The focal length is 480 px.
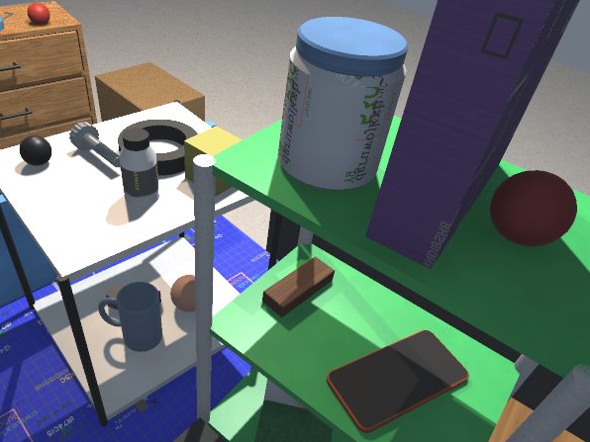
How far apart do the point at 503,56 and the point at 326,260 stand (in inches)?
17.59

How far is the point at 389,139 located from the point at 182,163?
29.9cm

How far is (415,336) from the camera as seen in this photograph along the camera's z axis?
0.583 m

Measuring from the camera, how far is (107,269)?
0.908m

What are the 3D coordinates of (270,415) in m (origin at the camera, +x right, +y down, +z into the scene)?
(-0.036, 0.290, 0.702)

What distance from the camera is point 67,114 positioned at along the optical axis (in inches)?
68.75

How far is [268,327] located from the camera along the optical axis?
573mm

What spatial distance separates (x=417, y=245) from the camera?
1.124 feet

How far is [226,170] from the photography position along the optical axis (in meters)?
0.409

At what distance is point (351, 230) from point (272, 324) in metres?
0.249

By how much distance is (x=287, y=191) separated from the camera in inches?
15.64

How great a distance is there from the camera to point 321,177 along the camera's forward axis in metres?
0.391

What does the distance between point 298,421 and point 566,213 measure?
0.502 m

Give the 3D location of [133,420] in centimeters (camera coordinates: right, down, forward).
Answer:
(-24.5, 30.3, 70.2)

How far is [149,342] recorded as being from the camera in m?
0.774

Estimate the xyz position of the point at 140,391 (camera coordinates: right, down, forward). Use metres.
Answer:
(-0.242, 0.266, 0.728)
